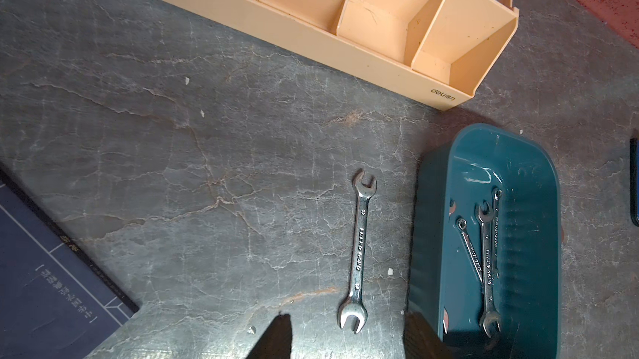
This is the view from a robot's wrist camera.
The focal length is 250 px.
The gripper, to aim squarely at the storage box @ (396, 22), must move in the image up.
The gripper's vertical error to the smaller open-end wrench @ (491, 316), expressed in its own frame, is 18.4 cm down.
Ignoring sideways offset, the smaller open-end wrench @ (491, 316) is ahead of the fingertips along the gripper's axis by 14.0 cm.
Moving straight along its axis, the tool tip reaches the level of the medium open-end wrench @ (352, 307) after 10.7 cm.
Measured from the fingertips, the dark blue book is 20.9 cm away.
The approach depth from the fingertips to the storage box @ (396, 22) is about 24.7 cm.
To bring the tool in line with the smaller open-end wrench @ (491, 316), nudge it right.
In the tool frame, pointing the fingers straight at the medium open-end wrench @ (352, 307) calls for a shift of 0.4 cm right and 12.5 cm down.
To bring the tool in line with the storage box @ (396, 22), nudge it right.
